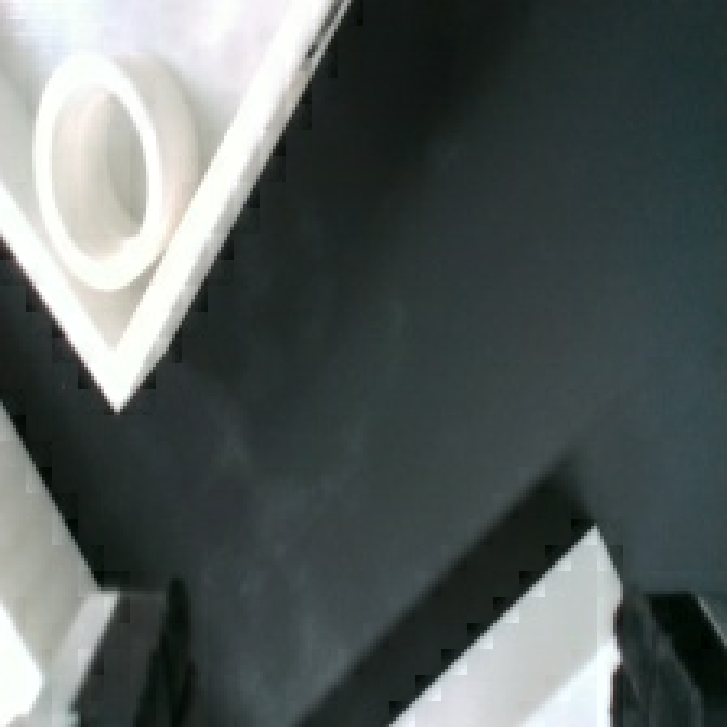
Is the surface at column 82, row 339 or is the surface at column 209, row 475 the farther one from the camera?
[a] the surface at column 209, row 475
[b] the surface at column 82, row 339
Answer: a
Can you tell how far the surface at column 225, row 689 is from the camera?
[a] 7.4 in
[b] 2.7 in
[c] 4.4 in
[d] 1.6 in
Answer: a
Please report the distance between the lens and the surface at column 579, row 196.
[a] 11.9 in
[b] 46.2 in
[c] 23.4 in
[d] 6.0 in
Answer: d
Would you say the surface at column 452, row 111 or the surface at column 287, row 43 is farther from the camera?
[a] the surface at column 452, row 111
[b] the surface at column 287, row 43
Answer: a
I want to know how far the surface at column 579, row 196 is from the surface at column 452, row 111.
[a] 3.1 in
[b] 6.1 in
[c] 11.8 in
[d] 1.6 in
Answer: d
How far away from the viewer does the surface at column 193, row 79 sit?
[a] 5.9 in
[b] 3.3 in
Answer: a
